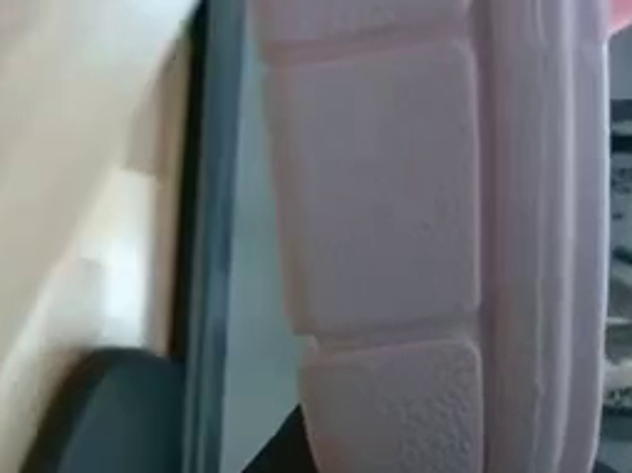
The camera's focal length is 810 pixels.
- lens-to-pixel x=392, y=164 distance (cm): 7.0
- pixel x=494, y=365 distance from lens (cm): 7.1
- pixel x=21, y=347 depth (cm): 41.4
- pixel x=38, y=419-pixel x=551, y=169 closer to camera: pixel x=551, y=169
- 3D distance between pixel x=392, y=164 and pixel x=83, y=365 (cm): 39.9
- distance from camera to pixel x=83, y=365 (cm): 43.9
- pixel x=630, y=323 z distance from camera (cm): 291.5
